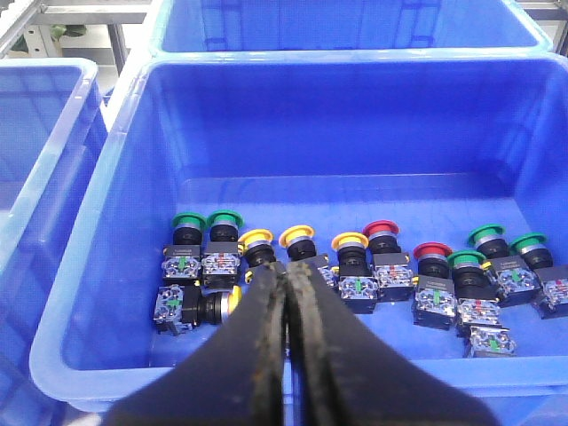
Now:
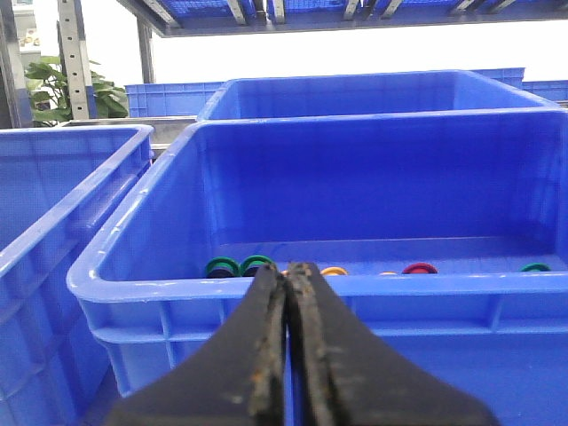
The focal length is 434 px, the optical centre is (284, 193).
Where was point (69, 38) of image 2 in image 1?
out of view
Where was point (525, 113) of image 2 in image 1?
[516, 60]
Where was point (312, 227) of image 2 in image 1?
[280, 164]
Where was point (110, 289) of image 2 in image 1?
[79, 381]
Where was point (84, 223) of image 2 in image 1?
[37, 236]
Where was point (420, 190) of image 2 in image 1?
[392, 132]
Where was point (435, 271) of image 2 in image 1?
[396, 228]
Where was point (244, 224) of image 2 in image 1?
[209, 162]
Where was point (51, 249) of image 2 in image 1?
[8, 284]
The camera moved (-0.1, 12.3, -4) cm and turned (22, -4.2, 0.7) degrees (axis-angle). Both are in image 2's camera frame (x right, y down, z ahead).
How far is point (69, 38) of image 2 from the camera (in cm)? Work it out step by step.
Same point in image 1: out of view, so can't triangulate
Depth ≈ 126.7 cm
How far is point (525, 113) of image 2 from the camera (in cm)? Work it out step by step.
Same point in image 1: (516, 60)
Lens distortion: small
With the camera's turn undone = (516, 60) rotated by (-22, 4.2, -0.7) degrees = (547, 226)
Shift in y = 226 − 113 = 113 px
Pixels from centre = 226 − 193 = 33 px
Depth = (focal length × move down − pixels from centre × move ahead) ÷ shift = (434 × 12.3 − 33 × (-4)) ÷ 113 = (5338.2 − (-132)) ÷ 113 = 5470.2 ÷ 113 = 48.4 cm
